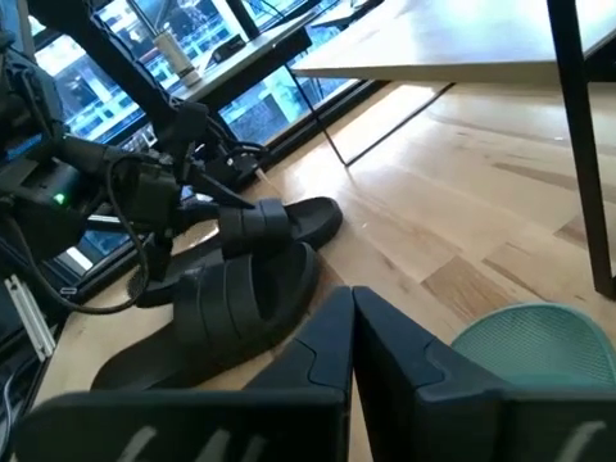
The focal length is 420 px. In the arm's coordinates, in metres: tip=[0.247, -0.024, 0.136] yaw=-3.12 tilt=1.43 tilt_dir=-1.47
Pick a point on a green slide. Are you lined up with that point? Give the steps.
Green slide: pixel (540, 347)
Spot straight below the gripper: below the image
Offset right in the image ≈ 0.047 m
Offset up in the image ≈ 0.069 m
Image right, in the arm's axes = (cos(yaw), sin(yaw)) = (cos(-3.12), sin(-3.12)) = (-1.000, -0.022)
Image up, in the arm's axes = (-sin(yaw), cos(yaw)) = (0.022, -1.000)
Move = offset right × image right + offset up × image up = 0.047 × (-1.000, -0.022) + 0.069 × (0.022, -1.000) = (-0.045, -0.070) m
Goal = tip + move = (0.247, -0.024) + (-0.045, -0.070) = (0.202, -0.094) m
Distance to move = √((-0.045)² + (-0.070)²) = 0.083 m
Lined up (within 0.02 m)? 0.083 ≥ 0.02, so no
